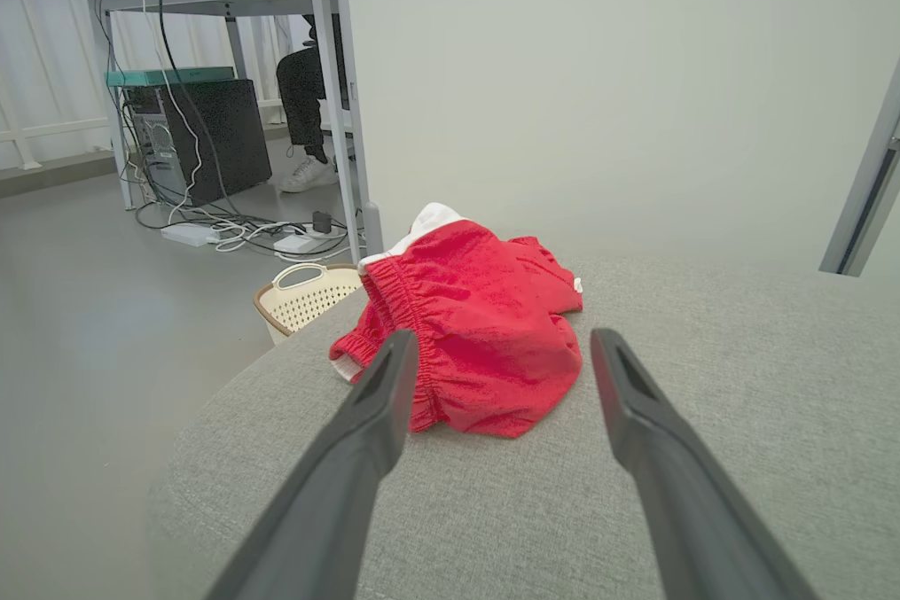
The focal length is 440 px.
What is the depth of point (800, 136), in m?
0.714
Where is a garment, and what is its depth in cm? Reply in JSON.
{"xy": [479, 327], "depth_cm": 24.1}
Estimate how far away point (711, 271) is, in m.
0.465
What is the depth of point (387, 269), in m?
0.252
